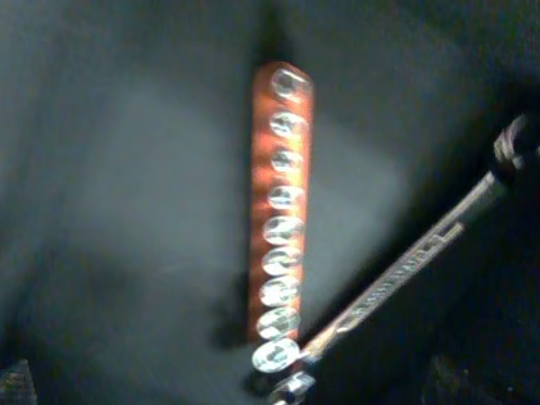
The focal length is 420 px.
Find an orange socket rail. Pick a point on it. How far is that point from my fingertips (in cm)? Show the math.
Where the fingertips would meet: pixel (227, 378), depth ≈ 9.5 cm
Orange socket rail: pixel (284, 89), depth ≈ 14.3 cm
Ahead = object depth - fingertip depth = 14.3 - 9.5 = 4.8 cm
Right of the fingertips ≈ 1.9 cm
Down from the fingertips ≈ -8.3 cm
Straight-line distance = √(ahead² + right² + down²) = √(4.8² + 1.9² + (-8.3)²) = 9.8 cm
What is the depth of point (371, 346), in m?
0.198
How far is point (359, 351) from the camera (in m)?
0.199
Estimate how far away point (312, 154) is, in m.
0.163
